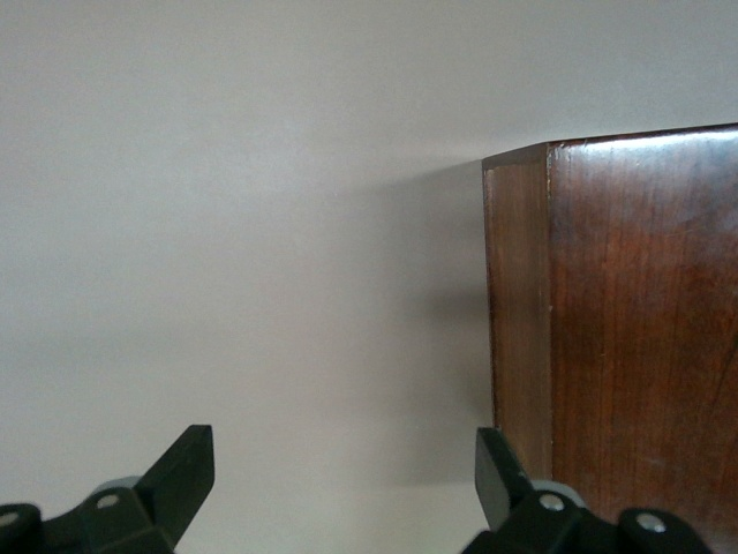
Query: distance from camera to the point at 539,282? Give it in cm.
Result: About 33.6cm
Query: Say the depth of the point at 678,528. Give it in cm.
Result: About 9.5cm
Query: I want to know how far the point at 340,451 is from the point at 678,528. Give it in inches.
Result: About 20.8in
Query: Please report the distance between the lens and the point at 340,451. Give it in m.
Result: About 0.583m
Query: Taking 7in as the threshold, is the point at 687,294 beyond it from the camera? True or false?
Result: True
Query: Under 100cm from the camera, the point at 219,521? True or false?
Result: True
